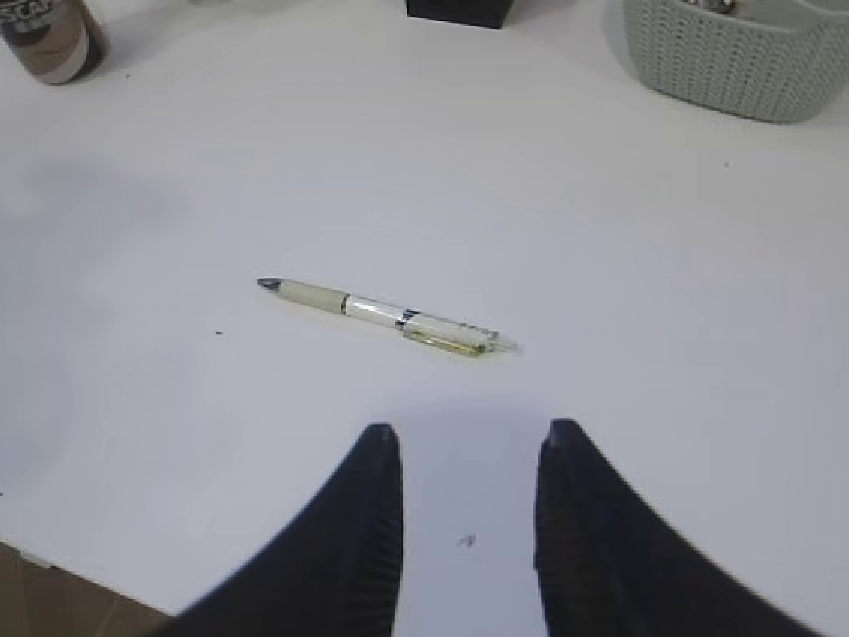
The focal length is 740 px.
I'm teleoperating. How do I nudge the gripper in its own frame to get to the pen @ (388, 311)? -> left 3.6 cm, down 10.0 cm, forward 25.1 cm
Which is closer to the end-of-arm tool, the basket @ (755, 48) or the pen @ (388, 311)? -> pen
